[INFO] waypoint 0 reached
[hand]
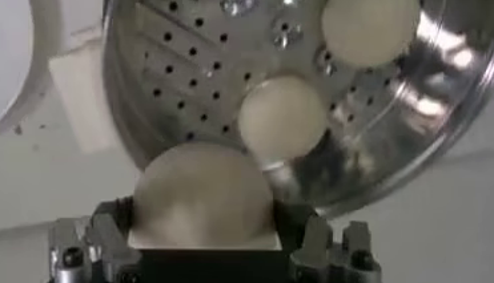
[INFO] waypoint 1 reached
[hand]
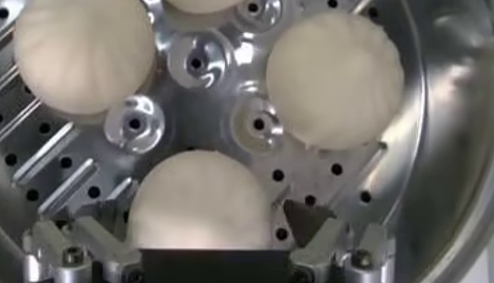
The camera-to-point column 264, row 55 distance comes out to 26.6 cm.
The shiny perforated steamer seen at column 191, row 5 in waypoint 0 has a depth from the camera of 32.8 cm.
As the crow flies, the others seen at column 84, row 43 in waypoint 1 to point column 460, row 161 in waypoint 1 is 18.5 cm.
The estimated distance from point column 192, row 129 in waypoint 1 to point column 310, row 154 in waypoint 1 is 7.1 cm.
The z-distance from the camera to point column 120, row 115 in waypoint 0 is 29.1 cm.
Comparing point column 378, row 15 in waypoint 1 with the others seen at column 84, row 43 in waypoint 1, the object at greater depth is point column 378, row 15 in waypoint 1.
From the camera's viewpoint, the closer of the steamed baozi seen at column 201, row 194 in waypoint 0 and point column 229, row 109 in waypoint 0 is the steamed baozi seen at column 201, row 194 in waypoint 0.
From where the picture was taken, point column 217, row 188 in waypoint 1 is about 23.9 cm away.
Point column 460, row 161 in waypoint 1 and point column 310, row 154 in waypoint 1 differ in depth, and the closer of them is point column 460, row 161 in waypoint 1.
